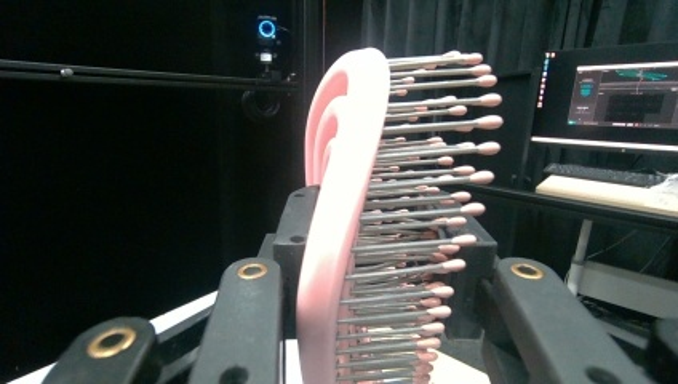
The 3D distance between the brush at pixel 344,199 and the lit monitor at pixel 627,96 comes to 153 cm.
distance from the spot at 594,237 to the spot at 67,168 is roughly 194 cm
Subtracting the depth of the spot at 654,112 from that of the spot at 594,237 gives 34 cm.
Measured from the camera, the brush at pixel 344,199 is 7 cm away.
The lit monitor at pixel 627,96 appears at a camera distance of 118 cm.
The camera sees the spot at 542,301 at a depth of 6 cm.
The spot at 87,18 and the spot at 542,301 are 121 cm apart.
